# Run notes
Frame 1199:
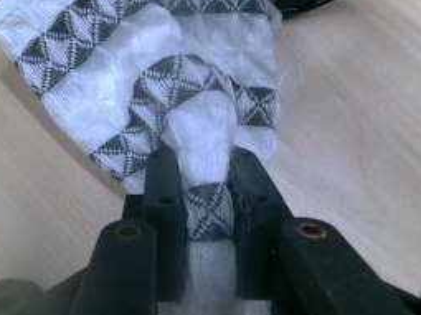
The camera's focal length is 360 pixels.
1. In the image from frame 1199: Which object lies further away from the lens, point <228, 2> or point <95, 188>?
point <95, 188>
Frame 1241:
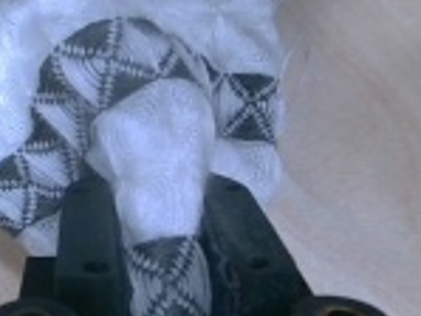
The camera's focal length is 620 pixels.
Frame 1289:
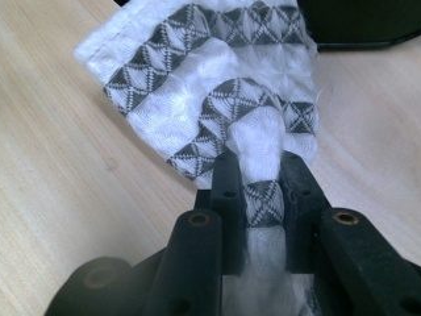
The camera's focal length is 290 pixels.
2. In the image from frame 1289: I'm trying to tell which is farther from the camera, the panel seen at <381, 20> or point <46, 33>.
point <46, 33>
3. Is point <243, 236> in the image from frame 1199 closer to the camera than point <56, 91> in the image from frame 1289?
Yes.
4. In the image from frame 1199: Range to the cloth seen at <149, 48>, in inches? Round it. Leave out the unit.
4
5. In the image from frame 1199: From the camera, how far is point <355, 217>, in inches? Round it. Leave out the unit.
5
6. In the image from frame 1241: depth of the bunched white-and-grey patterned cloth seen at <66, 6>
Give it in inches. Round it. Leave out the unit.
3
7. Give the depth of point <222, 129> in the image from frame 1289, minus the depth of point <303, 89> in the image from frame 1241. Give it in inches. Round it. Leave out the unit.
-2
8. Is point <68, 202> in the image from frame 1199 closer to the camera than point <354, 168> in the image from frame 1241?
Yes.
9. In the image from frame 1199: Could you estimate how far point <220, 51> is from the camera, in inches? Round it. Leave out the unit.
4
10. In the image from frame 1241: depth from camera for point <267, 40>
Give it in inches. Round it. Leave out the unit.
4
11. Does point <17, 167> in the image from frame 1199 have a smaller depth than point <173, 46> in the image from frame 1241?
No.
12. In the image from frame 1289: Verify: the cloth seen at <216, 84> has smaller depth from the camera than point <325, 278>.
No.
